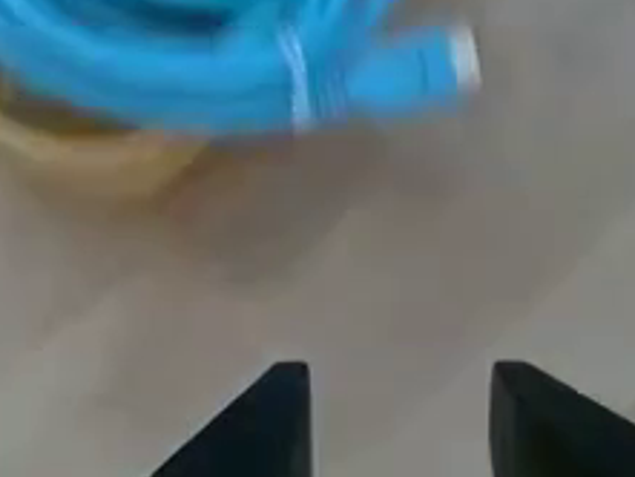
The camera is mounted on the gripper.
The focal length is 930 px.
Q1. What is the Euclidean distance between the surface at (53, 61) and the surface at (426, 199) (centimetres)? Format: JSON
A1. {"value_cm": 14.0}

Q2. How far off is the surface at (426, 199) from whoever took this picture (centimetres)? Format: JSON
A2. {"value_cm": 31.7}

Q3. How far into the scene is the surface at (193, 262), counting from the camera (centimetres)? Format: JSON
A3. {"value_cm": 30.3}

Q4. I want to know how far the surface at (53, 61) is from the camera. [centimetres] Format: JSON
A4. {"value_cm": 22.6}

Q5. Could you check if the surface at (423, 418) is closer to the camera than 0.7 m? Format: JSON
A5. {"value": true}

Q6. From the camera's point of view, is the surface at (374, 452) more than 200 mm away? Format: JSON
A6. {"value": true}

